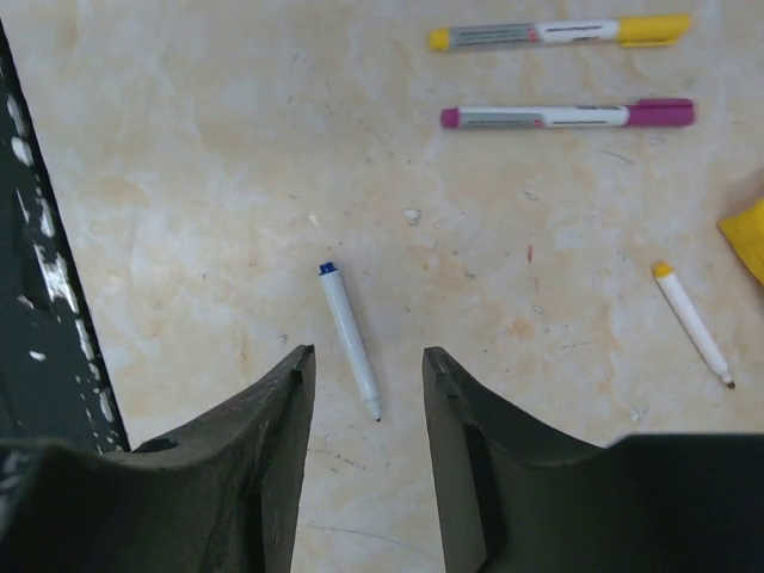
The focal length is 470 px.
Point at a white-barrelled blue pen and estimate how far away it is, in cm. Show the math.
Pixel: (330, 277)
Edge pixels: (326, 264), (378, 420)
Span in pixels = sqrt((378 - 326)**2 + (420 - 264)**2) = 164 px
True span ~ 8.4 cm
Distance from the camera = focal length * true span / span in pixels = 470 * 8.4 / 164 = 24.1 cm
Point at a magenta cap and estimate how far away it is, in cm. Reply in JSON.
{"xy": [648, 112], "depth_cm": 24.6}
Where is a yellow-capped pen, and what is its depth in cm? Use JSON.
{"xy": [640, 30], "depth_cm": 24.4}
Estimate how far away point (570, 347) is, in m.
0.26
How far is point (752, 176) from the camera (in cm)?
26.8
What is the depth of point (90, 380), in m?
0.22
